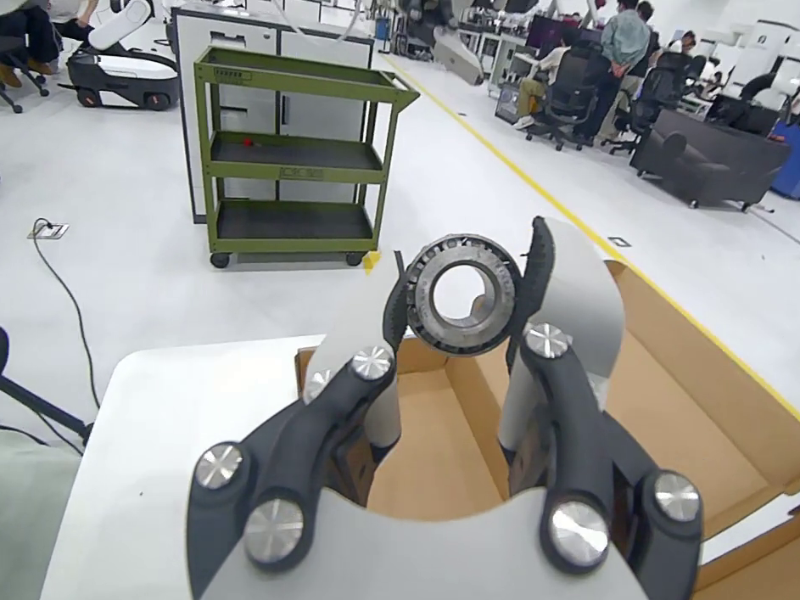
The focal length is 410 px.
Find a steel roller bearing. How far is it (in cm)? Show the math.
Position in the image: (467, 336)
Edge pixels: (446, 352), (471, 236)
Span in pixels = √((471 - 446)² + (352 - 236)²) = 119 px
Real span ≈ 3.5 cm
Depth = focal length × real span / span in pixels = 410 × 3.5 / 119 = 12.1 cm
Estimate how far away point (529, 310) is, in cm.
10.3
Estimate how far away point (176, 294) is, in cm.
141.1
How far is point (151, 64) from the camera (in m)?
2.767
